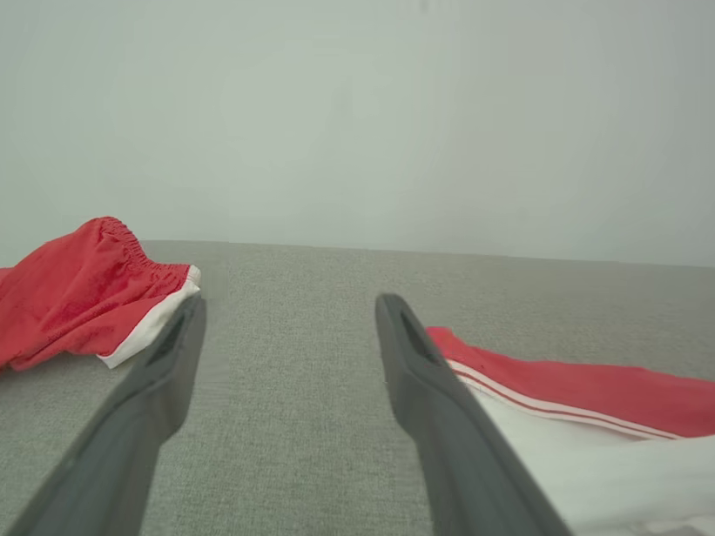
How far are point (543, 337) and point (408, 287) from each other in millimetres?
110

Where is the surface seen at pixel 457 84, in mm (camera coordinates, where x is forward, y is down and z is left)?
(559, -225, -120)

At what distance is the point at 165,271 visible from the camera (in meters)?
0.307

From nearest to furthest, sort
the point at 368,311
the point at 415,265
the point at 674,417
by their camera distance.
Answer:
the point at 674,417
the point at 368,311
the point at 415,265

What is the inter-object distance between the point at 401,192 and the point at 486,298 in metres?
0.274

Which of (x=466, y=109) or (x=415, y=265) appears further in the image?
(x=466, y=109)

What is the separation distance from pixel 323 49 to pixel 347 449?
480mm

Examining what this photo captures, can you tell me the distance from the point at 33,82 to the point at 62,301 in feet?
1.505

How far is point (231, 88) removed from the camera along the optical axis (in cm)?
53.9

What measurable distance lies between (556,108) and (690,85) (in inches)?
6.24

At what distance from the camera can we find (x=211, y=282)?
36.4 cm

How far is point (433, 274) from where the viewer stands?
1.340 feet

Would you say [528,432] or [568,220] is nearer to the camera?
[528,432]

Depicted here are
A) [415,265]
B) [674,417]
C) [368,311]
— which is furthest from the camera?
[415,265]

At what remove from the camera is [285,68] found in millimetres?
535

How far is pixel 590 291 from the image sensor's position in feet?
1.333

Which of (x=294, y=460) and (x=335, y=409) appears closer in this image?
(x=294, y=460)

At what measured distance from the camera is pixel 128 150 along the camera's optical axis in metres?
0.560

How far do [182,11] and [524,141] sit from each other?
1.511ft

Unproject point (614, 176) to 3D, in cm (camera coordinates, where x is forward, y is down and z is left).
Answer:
(61.9, -12.0, -33.5)

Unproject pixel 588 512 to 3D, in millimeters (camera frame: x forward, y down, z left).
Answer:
(190, 107, -100)

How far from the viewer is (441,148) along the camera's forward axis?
589 millimetres

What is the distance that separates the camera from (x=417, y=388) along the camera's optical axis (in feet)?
0.287
